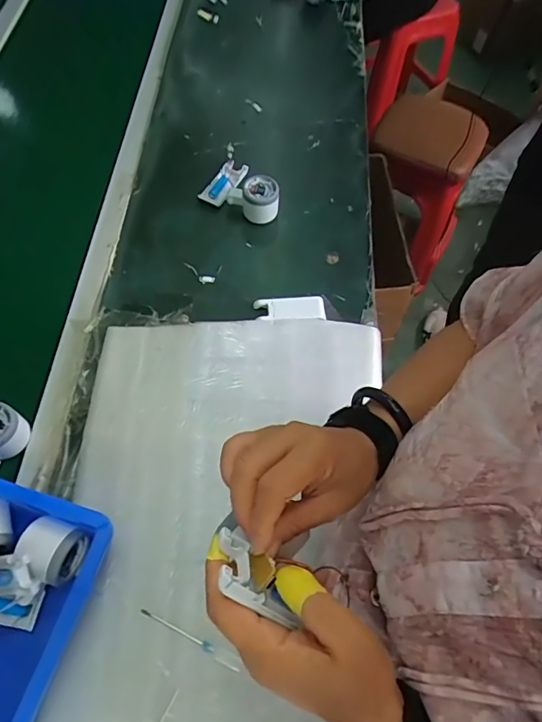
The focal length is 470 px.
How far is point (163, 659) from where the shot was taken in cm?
48.8

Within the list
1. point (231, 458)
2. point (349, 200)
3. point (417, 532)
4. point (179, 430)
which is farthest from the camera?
point (349, 200)

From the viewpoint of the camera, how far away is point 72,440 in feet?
1.923

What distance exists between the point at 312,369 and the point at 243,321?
0.119 metres

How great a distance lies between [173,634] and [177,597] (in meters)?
0.036

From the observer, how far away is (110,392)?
619 millimetres

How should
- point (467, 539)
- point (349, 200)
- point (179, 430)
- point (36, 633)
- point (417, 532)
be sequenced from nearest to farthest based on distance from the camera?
point (467, 539), point (417, 532), point (36, 633), point (179, 430), point (349, 200)

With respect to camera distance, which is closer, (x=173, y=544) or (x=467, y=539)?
(x=467, y=539)

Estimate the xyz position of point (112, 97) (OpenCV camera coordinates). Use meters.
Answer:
(-0.469, -0.783, 1.395)

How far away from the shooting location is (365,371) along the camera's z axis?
0.658 m

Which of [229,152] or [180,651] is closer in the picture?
[180,651]

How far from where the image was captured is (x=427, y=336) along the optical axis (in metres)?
1.500

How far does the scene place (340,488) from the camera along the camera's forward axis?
0.313 meters

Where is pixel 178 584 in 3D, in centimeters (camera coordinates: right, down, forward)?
(-10.3, 24.8, 52.1)

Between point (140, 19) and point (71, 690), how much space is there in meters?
1.345

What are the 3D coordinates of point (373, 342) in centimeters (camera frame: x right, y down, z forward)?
(14.5, -2.6, 66.8)

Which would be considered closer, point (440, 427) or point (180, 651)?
point (440, 427)

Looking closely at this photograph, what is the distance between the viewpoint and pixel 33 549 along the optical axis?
18.72 inches

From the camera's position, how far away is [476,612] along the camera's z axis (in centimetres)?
25.1

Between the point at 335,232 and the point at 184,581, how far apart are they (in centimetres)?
55.4

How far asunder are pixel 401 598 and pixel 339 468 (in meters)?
0.089

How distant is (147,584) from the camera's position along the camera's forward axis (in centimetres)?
51.8

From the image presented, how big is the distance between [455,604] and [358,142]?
883mm
